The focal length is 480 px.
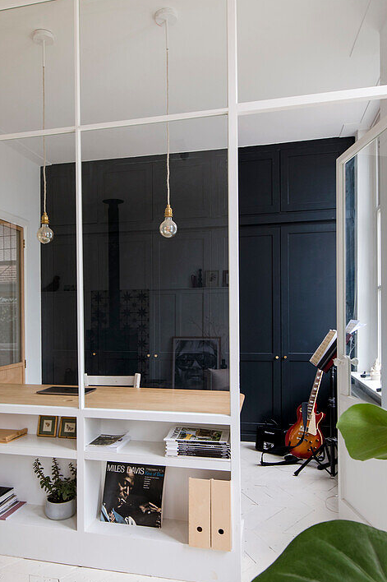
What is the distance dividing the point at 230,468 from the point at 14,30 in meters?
2.46

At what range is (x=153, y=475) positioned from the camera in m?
2.26

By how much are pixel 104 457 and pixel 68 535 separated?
425mm

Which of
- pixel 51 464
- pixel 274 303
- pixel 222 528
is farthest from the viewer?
pixel 274 303

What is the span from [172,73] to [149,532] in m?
2.20

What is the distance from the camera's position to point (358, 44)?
2.37 m

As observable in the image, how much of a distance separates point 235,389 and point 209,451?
0.31 metres

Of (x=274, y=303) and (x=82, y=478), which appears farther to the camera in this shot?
(x=274, y=303)

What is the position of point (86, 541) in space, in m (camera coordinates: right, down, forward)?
(-0.52, 1.21, 2.15)

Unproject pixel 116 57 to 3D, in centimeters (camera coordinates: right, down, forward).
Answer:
(-40, -116, 253)

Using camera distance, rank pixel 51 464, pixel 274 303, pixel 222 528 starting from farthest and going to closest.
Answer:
pixel 274 303, pixel 51 464, pixel 222 528

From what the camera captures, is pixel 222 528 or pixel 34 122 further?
pixel 34 122

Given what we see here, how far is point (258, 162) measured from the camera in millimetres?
4720

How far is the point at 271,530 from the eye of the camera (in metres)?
2.59

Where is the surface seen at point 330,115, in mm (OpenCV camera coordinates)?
(1001, -1270, 3767)

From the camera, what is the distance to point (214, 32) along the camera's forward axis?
2359 mm

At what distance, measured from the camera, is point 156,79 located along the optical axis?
8.06ft

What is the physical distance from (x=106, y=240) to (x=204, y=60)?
3.10 ft

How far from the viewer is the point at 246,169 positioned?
15.6 ft

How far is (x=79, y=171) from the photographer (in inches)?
95.2

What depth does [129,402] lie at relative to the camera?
88.8 inches

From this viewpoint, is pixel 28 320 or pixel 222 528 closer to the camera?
pixel 222 528

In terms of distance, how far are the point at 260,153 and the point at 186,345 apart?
298 centimetres
